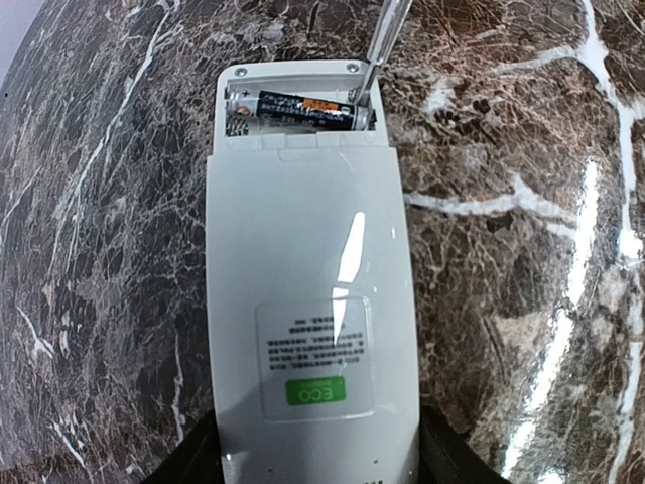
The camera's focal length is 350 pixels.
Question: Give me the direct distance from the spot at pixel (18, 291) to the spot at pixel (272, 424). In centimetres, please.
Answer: Around 24.0 centimetres

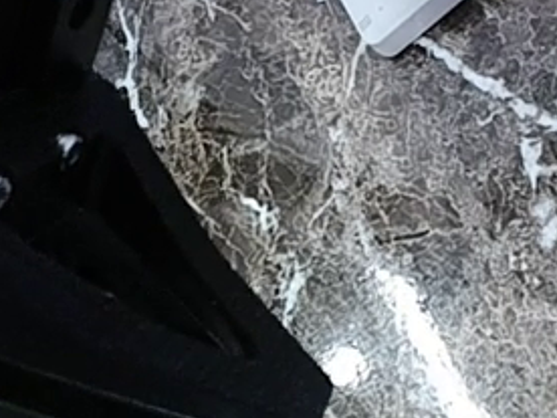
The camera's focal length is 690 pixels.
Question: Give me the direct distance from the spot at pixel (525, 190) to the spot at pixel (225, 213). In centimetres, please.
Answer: Around 16.4 centimetres

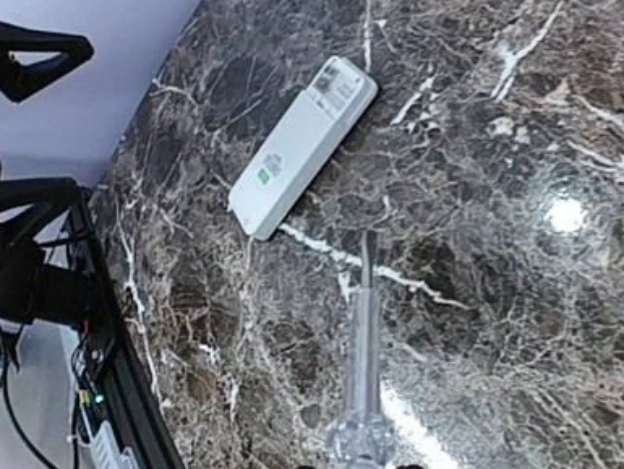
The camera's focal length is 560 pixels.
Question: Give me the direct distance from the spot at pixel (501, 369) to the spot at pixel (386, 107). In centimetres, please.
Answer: Around 18.4 centimetres

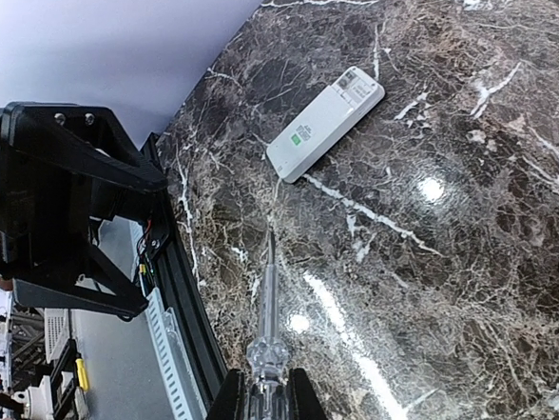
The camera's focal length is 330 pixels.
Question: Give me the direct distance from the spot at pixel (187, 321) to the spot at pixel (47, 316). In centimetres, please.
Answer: Around 102.8 centimetres

